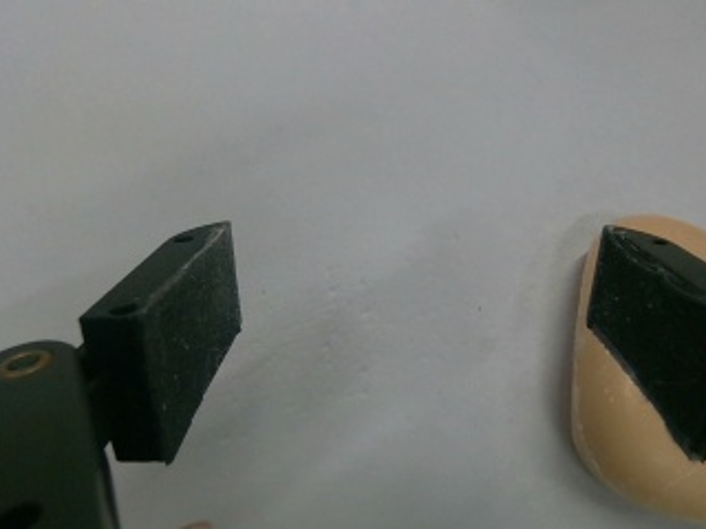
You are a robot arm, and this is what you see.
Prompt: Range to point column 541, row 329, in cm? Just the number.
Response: 15.0

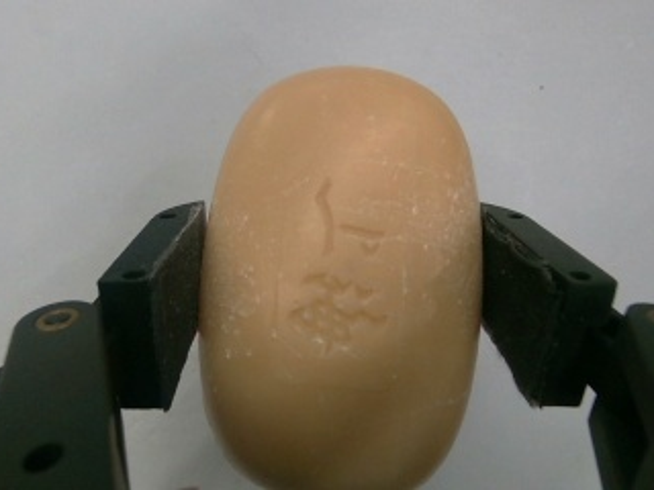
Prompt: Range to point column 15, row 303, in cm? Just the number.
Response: 14.4

